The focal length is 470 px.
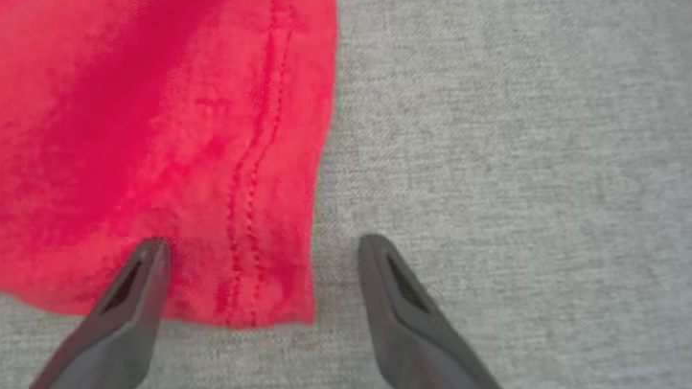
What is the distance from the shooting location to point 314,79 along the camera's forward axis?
0.385 feet

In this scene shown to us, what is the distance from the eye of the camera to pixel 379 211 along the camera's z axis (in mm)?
113

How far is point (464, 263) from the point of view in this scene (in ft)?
0.371

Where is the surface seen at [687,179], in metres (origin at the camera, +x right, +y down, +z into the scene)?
(0.081, -0.003, 0.132)

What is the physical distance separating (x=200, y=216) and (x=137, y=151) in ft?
0.071

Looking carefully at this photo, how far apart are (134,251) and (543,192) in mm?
95

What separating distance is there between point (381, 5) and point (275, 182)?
0.205 feet

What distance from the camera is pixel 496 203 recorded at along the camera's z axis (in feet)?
0.392

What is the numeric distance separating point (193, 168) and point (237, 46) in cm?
3.5

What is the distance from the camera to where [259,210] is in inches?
3.97

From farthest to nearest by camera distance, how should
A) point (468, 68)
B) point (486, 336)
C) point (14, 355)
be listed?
point (468, 68) → point (486, 336) → point (14, 355)

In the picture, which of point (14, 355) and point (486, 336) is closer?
point (14, 355)

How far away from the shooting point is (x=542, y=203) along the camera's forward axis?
122mm

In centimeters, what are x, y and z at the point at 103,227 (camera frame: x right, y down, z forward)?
(-5.3, 0.7, 9.6)

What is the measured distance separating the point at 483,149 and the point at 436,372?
64 mm

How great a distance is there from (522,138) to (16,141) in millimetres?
117

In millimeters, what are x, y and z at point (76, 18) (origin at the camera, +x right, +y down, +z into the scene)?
(-59, -39, 96)

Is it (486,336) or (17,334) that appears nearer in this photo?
(17,334)

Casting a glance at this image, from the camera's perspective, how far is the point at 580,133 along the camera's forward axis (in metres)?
0.131

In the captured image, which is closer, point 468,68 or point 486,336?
point 486,336

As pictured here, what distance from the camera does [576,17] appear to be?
0.475 feet

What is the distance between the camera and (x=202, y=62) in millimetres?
113

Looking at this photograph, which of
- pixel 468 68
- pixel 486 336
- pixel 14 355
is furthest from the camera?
pixel 468 68
